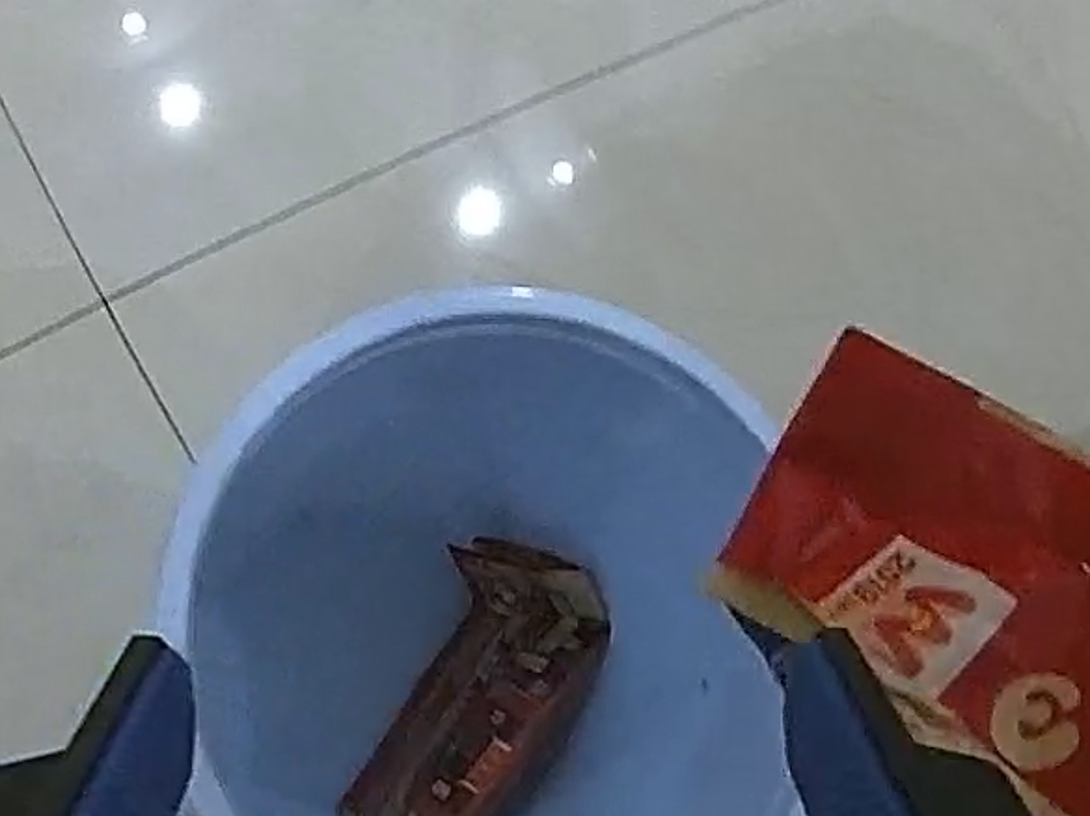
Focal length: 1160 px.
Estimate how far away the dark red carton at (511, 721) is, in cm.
55.1
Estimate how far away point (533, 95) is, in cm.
74.8
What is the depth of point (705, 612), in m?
0.474
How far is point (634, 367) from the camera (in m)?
0.434
